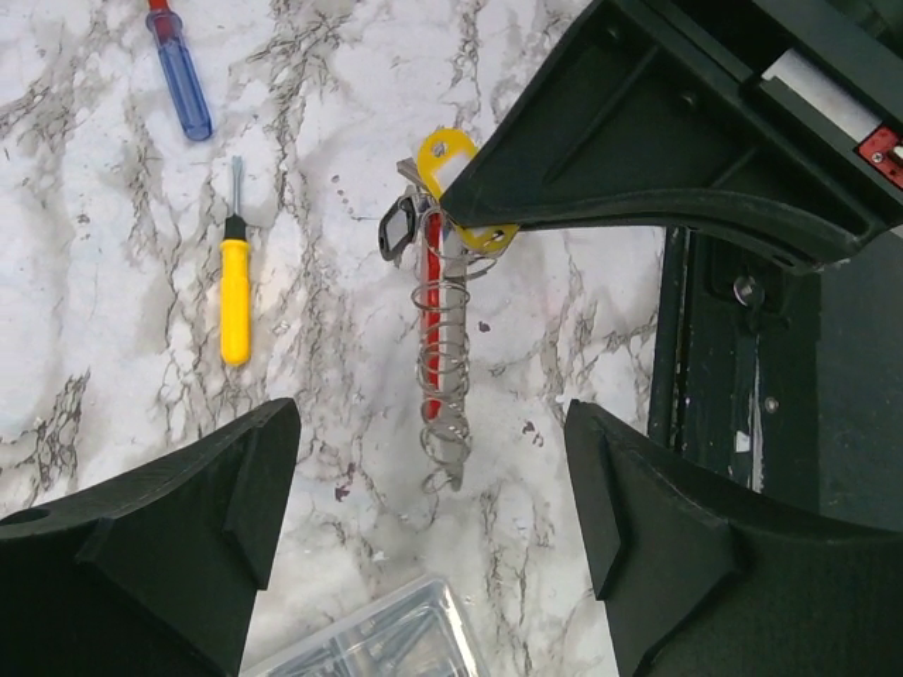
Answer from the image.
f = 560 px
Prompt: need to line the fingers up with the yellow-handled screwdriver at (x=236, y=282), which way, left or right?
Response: Left

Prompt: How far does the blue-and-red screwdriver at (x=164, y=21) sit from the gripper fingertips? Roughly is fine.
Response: 40 cm

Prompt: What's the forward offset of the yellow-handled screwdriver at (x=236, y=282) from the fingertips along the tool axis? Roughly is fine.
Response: 18 cm

